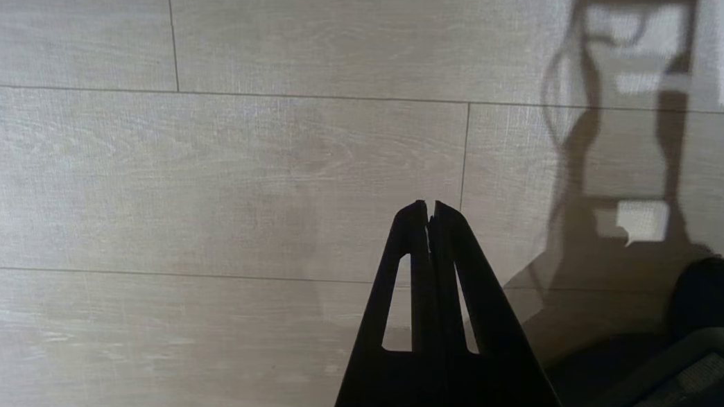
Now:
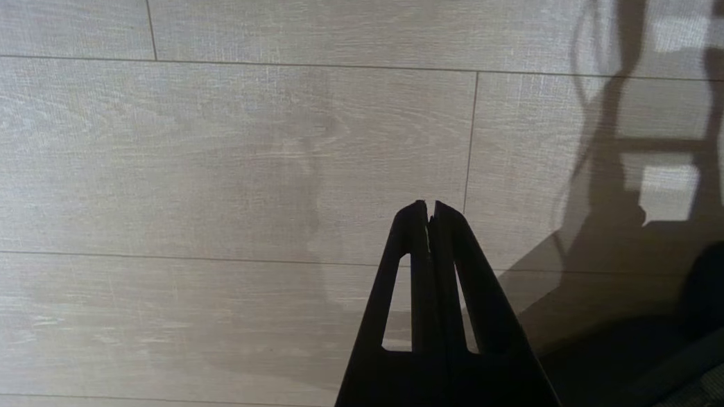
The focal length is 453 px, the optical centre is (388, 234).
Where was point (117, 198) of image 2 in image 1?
[134, 218]
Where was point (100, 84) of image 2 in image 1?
[126, 113]
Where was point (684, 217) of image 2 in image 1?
[662, 237]
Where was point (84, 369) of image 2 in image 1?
[90, 387]
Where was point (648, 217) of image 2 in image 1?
[630, 237]
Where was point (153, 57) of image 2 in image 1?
[175, 89]
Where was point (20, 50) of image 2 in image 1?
[56, 82]
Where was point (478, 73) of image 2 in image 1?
[469, 104]
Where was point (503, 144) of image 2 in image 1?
[494, 169]
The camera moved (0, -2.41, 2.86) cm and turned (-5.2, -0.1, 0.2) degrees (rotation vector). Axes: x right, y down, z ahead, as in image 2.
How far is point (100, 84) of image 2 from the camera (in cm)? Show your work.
Same point in image 1: (126, 113)
Lens distortion: small
With the camera's turn undone = (126, 113) rotated by (5.2, 0.1, -0.2) degrees = (119, 69)
Parallax in x = 119 − 100 = 19 px
Pixels from centre = 119 − 388 = -269 px
Depth = (focal length × move right − pixels from centre × move ahead) ÷ parallax = (453 × 0 − (-269) × 2.86) ÷ 19 = (0 − (-769.34)) ÷ 19 = 769.34 ÷ 19 = 40.5 cm
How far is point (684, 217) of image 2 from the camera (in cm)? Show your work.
Same point in image 1: (662, 237)
Lens distortion: small
With the camera's turn undone = (662, 237) rotated by (5.2, 0.1, -0.2) degrees = (664, 195)
Parallax in y = 195 − 217 = -22 px
Pixels from centre = 195 − 234 = -39 px
Depth = (focal length × move down − pixels from centre × move ahead) ÷ parallax = (453 × (-2.41) − (-39) × 2.86) ÷ (-22) = (-1091.73 − (-111.54)) ÷ (-22) = -980.19 ÷ (-22) = 44.6 cm
